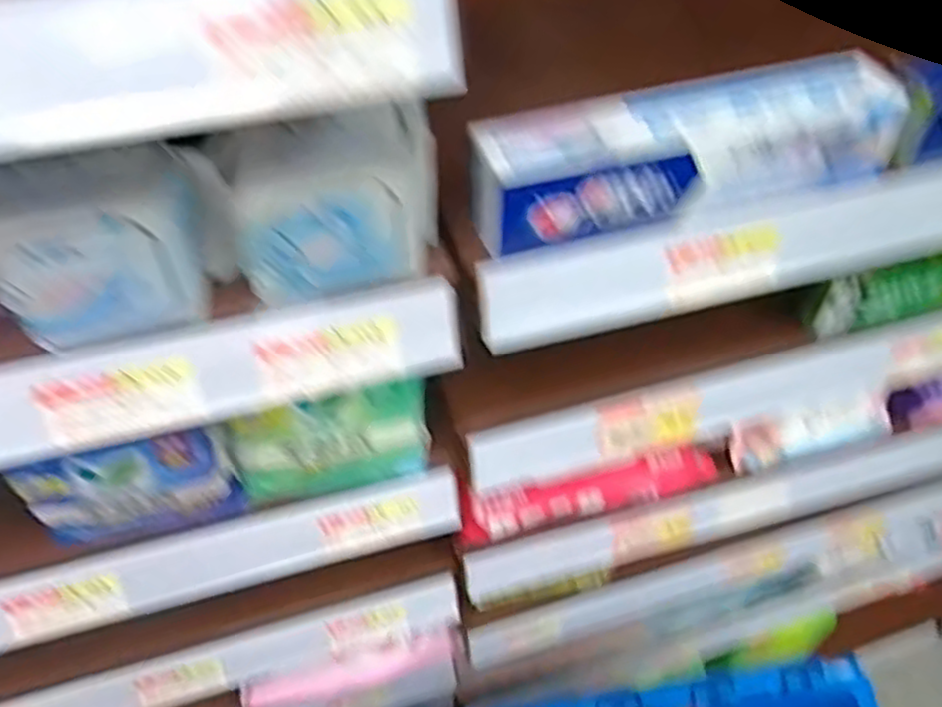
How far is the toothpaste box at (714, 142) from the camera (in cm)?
37.1
